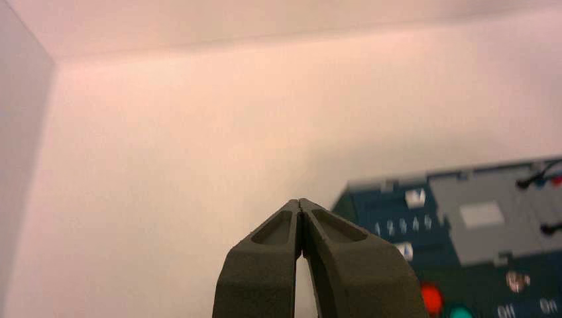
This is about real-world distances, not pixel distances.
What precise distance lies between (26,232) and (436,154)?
64.3 centimetres

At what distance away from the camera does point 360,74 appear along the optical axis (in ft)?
1.827

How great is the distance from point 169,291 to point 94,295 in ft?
0.327

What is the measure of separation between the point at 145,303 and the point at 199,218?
0.126m

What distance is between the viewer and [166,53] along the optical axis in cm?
58.6

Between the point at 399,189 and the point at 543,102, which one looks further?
the point at 543,102

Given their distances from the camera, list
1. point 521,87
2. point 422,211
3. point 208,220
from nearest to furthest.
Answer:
point 422,211 < point 208,220 < point 521,87

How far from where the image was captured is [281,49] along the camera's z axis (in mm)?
591

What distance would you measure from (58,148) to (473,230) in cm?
62.6

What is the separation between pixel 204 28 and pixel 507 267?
0.602 meters

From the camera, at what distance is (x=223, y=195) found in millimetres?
440

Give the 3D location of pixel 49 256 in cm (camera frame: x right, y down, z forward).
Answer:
(-32.5, 13.8, 39.9)

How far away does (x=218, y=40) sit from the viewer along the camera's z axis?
23.06 inches

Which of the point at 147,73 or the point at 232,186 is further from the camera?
the point at 147,73

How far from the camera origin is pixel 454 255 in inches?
12.32

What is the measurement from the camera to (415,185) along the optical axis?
0.351 metres

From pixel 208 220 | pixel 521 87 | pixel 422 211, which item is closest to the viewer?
pixel 422 211

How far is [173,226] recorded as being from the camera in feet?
1.372

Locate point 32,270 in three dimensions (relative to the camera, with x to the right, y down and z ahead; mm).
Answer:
(-341, 154, 390)

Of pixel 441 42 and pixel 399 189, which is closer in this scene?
pixel 399 189

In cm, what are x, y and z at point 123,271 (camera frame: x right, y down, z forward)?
(-21.5, 15.4, 38.9)

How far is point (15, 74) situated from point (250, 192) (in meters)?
0.431

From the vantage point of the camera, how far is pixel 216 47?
1.945 ft
